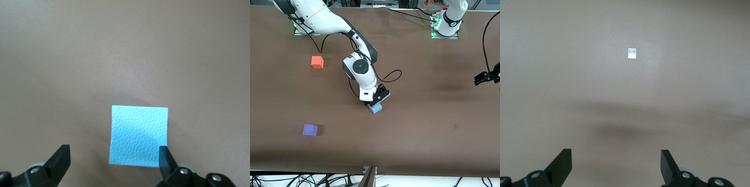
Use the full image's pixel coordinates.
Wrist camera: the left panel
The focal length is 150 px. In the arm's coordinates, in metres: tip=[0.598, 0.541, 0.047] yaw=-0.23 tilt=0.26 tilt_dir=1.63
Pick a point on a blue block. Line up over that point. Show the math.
Blue block: at (139, 134)
Spot straight below the gripper: (116, 148)
Gap right in the image: about 0.026 m
Gap up in the image: about 0.017 m
Image right, in the arm's axes = (cos(yaw), sin(yaw)) = (cos(-0.23), sin(-0.23)) = (0.974, -0.228)
Image up, in the arm's axes = (-sin(yaw), cos(yaw)) = (0.228, 0.974)
Move = gap right * image right + gap up * image up = 0.026 * (0.974, -0.228) + 0.017 * (0.228, 0.974) = (0.029, 0.011) m
New position = tip + move = (0.598, 0.541) + (0.029, 0.011) = (0.627, 0.552) m
Distance to move = sqrt(0.029^2 + 0.011^2) = 0.031 m
Already lined up (within 0.02 m)? 0.031 >= 0.02, so no
